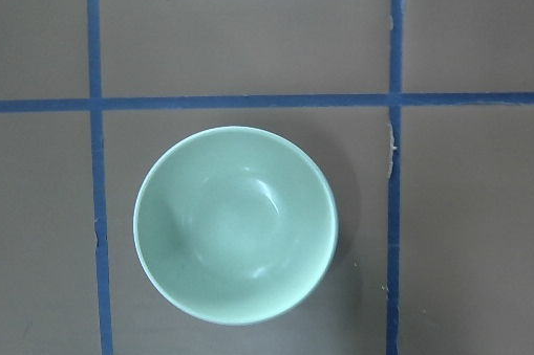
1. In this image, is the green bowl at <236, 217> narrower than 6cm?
No
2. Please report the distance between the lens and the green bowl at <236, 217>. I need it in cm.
Close to 39.7cm.
